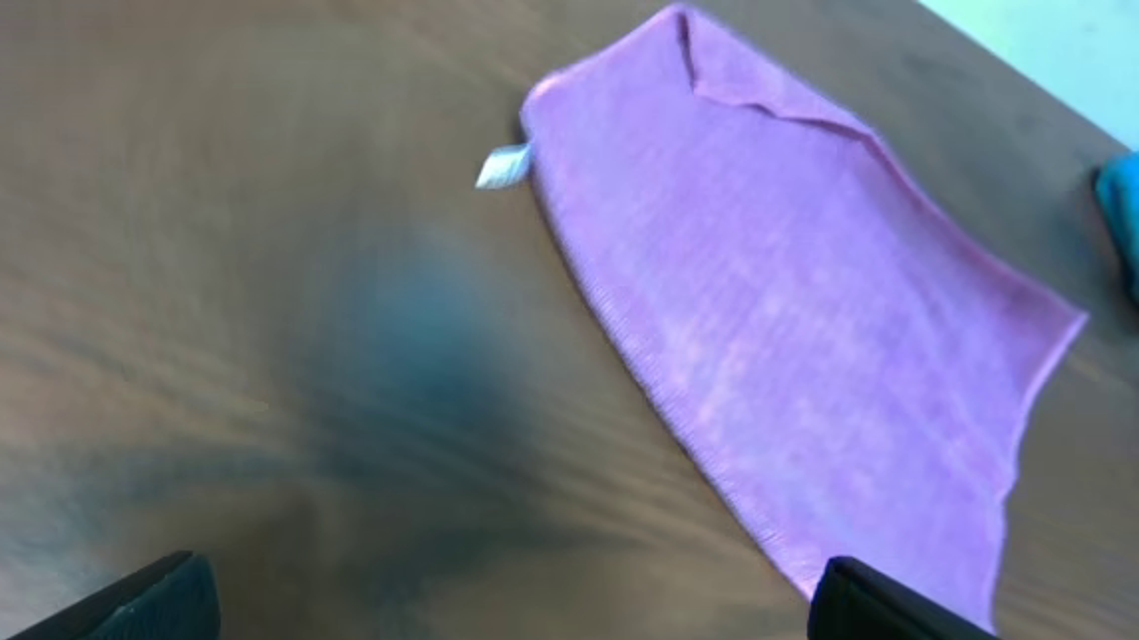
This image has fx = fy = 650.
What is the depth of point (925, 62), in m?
0.508
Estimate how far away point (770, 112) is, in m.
0.378
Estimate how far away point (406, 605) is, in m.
0.190
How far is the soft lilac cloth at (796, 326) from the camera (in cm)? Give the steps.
Actual size ≈ 31.5 cm
Opposite edges: (531, 95), (1002, 505)
Apparent size = √((1002 − 531)² + (505 − 95)²) = 624 px
Depth = focal length × actual size ÷ apparent size = 650 × 31.5 ÷ 624 = 32.8 cm
